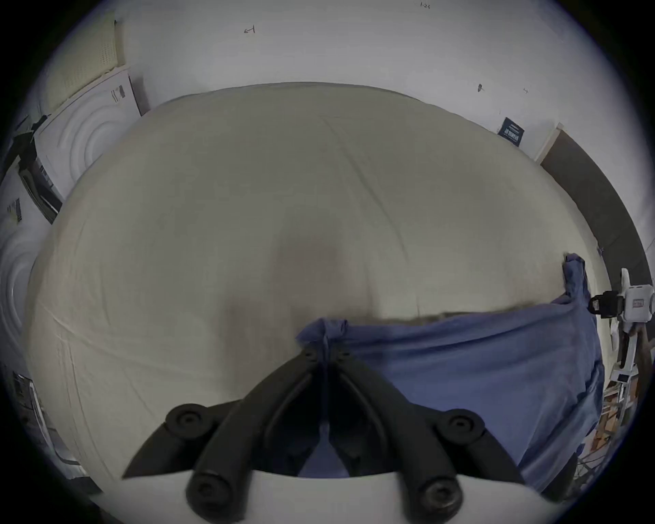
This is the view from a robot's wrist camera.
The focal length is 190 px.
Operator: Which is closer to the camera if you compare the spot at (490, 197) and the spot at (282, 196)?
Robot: The spot at (282, 196).
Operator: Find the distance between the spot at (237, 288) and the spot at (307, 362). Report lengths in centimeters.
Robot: 8 centimeters.
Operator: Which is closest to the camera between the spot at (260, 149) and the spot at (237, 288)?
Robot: The spot at (237, 288).
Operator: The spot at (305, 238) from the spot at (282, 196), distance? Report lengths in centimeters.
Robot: 5 centimeters.
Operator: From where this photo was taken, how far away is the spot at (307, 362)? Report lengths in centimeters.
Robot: 8 centimeters.
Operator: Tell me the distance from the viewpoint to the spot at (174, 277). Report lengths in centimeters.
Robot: 12 centimeters.
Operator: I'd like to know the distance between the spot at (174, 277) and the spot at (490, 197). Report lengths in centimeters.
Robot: 40 centimeters.
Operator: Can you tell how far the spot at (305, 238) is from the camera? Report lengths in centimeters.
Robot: 15 centimeters.
